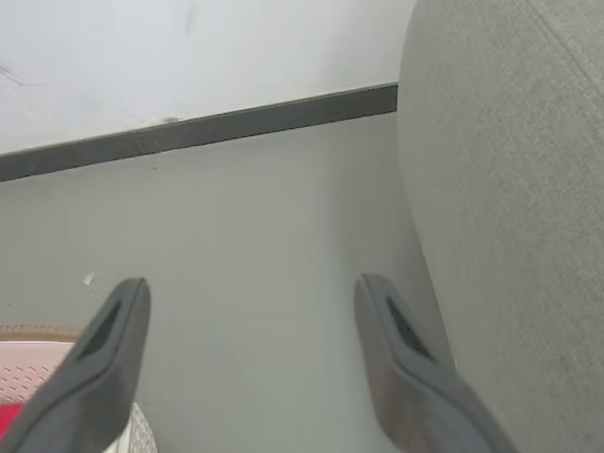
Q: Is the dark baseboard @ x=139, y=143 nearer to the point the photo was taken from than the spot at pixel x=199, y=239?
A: No
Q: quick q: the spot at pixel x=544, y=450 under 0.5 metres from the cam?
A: Yes
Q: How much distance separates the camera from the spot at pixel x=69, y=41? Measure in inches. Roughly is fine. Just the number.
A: 24
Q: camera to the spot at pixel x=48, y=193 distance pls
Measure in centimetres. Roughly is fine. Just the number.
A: 72
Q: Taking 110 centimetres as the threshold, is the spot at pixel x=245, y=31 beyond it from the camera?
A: No
